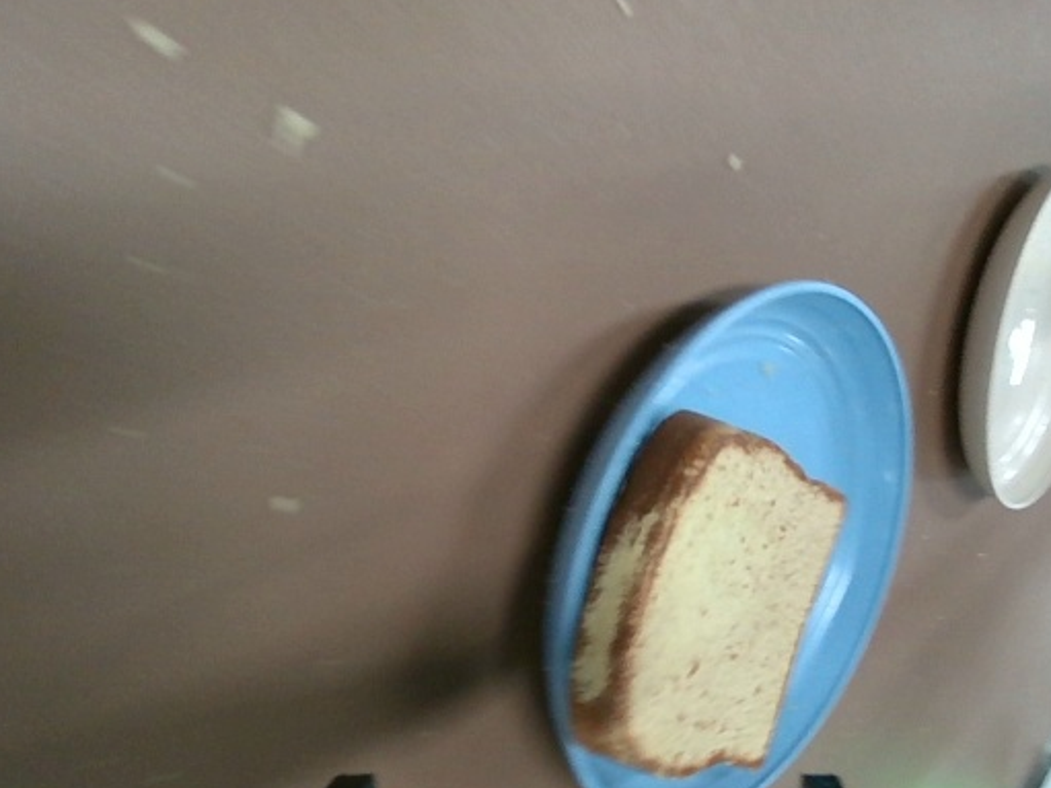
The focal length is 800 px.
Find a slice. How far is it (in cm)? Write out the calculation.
Position in the image: (718, 544)
Edge pixels: (645, 769), (753, 434)
Apparent size = sqrt((753 - 645)^2 + (769 - 434)^2) = 352 px
Actual size ≈ 10.2 cm
Distance = focal length * actual size / apparent size = 800 * 10.2 / 352 = 23.2 cm
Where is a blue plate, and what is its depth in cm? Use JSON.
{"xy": [794, 365], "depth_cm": 29.2}
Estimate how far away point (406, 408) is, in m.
0.190
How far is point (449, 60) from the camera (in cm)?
17.6
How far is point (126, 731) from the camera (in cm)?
16.2
